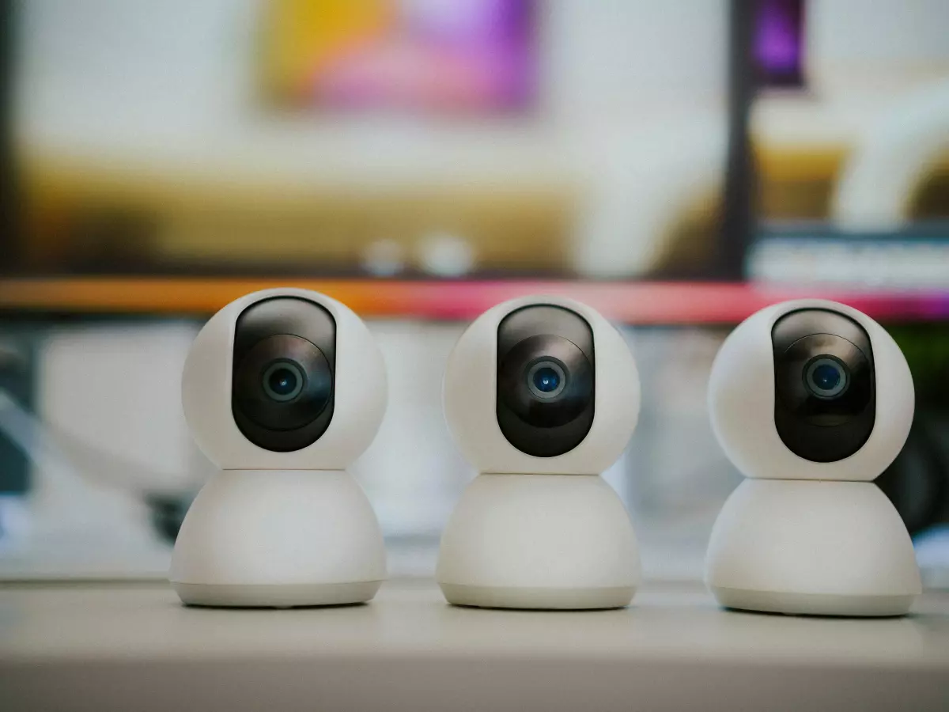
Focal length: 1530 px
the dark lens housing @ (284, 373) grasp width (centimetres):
4
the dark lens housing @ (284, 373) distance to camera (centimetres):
55
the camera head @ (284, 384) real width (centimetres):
7
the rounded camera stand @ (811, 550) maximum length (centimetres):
7
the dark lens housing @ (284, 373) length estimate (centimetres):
6
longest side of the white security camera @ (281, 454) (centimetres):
11
